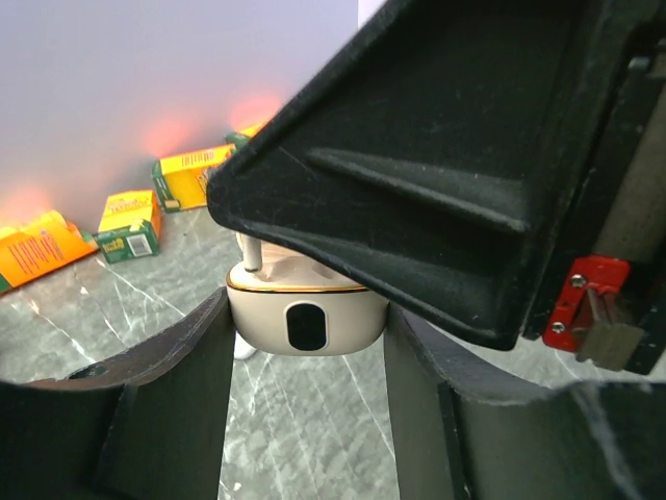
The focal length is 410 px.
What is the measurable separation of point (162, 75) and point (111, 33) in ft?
0.293

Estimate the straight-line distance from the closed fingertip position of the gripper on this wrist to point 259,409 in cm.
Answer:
30.7

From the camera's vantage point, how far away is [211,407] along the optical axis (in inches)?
4.17

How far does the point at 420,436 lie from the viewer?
0.289 feet

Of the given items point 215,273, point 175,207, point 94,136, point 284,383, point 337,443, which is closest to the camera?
point 337,443

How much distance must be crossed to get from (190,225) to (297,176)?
2.020 ft

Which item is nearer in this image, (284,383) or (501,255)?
(501,255)

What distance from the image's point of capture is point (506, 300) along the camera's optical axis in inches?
2.75

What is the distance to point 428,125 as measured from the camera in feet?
0.240

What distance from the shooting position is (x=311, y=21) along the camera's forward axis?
2.466ft

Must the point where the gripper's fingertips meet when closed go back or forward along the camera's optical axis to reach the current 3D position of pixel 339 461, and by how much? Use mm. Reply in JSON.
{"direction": "forward", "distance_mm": 222}

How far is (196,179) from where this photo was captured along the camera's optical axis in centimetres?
67.0

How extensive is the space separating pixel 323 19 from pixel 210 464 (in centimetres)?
82.1

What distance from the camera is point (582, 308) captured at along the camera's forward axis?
0.065 metres

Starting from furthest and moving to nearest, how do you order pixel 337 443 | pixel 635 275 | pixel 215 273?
pixel 215 273 > pixel 337 443 > pixel 635 275

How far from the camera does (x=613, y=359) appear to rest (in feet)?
0.201

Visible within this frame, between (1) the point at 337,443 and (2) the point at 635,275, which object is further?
(1) the point at 337,443

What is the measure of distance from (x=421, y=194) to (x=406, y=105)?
1.6 centimetres

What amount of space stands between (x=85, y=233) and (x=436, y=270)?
26.08 inches

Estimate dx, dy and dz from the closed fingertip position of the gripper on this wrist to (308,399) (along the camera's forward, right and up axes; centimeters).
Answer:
(27.1, -1.8, -13.4)

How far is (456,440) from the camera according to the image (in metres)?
0.066

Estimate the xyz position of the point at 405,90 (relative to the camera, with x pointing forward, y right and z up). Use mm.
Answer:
(72, 13, 29)

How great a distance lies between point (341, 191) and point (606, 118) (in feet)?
0.159

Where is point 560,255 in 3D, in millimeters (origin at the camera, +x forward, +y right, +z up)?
(64, 36, 0)

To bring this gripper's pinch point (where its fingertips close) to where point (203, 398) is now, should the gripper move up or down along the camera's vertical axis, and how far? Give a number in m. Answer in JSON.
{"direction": "down", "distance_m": 0.018}

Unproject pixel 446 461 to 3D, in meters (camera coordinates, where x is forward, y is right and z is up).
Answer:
(0.070, 0.020, -0.036)
